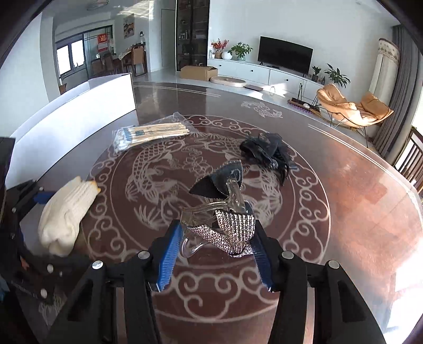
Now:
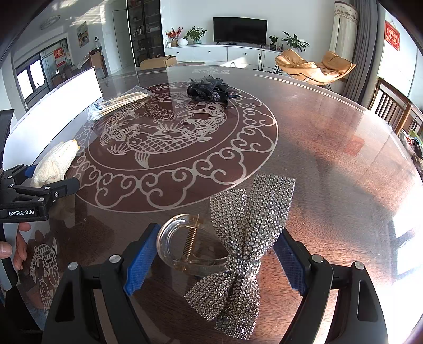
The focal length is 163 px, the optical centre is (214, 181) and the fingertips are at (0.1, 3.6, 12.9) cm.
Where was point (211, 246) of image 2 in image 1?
out of view
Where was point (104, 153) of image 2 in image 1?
[130, 214]
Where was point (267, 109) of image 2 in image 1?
[323, 191]
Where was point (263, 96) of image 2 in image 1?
[318, 165]
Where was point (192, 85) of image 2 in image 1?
[248, 141]
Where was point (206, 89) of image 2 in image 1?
[264, 155]
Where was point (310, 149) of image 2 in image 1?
[353, 255]
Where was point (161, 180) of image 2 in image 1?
[202, 286]
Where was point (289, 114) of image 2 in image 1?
[342, 200]
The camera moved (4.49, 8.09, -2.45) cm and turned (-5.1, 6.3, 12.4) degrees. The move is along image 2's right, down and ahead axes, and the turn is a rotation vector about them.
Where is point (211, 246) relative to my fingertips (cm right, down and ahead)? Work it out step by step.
Match in image 1: out of view, so can't triangulate
Depth ≈ 11.1 cm
Right of the camera ≈ -0.2 cm
Down from the camera ≈ 4.7 cm
From the fingertips = (right, down, depth) - fingertips = (-0.2, 4.7, 11.1) - (0.1, 3.6, 12.9) = (-0.3, 1.1, -1.8) cm
Would the fingertips close on that exact spot? yes
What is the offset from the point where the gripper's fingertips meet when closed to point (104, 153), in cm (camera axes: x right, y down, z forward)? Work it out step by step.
Match in image 1: (130, 214)
Lens distortion: too large to triangulate
Depth ≈ 17.7 cm
Right of the camera ≈ -14.6 cm
Down from the camera ≈ -3.7 cm
From the fingertips = (right, down, depth) - fingertips = (-14.6, -3.7, 17.7) - (0.1, 3.6, 12.9) = (-14.7, -7.3, 4.8) cm
Would the fingertips close on that exact spot? no
